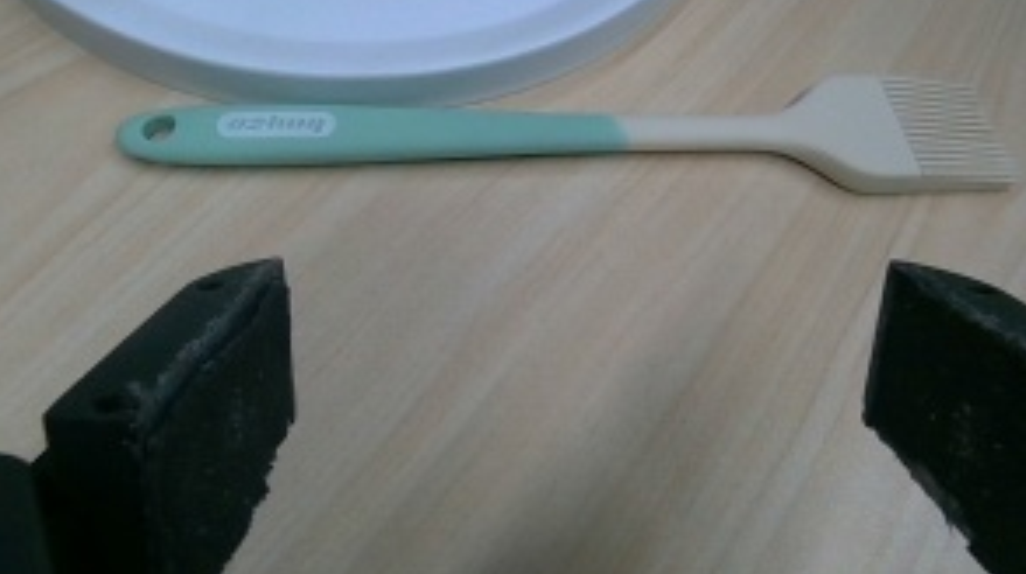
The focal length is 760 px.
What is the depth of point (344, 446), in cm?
13.8
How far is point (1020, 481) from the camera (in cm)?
7.2
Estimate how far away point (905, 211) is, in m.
0.177
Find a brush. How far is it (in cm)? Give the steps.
Location: (562, 134)
Edge pixels: (117, 134), (996, 134)
Span in pixels = 996 - 117 = 879 px
Real span ≈ 20.3 cm
Distance from the camera = focal length · real span / span in pixels = 760 · 20.3 / 879 = 17.6 cm
